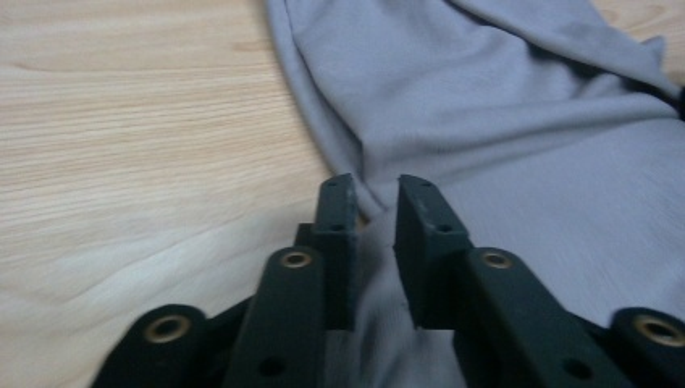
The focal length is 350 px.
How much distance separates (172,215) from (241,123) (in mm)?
50

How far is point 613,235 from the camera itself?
14.1cm

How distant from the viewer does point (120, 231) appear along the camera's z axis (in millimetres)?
123

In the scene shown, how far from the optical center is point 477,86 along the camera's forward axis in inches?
7.02

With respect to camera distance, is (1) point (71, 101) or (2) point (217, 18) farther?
(2) point (217, 18)

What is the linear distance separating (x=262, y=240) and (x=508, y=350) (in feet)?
0.31

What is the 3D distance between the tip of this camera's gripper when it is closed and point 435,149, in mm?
51

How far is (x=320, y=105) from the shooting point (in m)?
0.16

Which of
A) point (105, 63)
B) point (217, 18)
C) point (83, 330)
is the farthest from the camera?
point (217, 18)

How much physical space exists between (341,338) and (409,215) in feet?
0.12

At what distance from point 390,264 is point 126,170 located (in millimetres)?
106

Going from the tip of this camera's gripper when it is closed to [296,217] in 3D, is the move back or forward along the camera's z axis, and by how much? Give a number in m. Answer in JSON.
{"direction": "forward", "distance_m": 0.021}

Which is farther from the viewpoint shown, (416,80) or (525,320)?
(416,80)

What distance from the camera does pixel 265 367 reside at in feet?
0.16

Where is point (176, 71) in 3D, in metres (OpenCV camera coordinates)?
(-0.078, -0.057, 0.164)

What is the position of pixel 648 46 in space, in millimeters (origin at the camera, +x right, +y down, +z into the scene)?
(187, -91, 214)

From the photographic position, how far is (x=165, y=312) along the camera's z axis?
0.06 m

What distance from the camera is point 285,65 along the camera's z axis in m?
0.17

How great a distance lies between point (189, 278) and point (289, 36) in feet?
0.42

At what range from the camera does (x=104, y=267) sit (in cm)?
11.6

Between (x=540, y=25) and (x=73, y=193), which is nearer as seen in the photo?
(x=73, y=193)

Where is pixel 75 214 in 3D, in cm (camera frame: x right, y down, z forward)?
(-9.5, 0.7, 12.4)

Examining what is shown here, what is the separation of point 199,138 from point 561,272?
0.15 m

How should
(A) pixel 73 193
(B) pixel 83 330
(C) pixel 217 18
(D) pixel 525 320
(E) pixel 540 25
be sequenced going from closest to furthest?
(D) pixel 525 320 → (B) pixel 83 330 → (A) pixel 73 193 → (C) pixel 217 18 → (E) pixel 540 25

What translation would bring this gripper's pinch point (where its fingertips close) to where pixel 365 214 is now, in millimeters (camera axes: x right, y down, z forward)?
(-1, 0, 13)

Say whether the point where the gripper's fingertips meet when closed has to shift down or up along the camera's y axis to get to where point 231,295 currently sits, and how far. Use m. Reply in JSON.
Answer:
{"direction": "down", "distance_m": 0.026}

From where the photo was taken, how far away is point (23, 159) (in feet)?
0.43
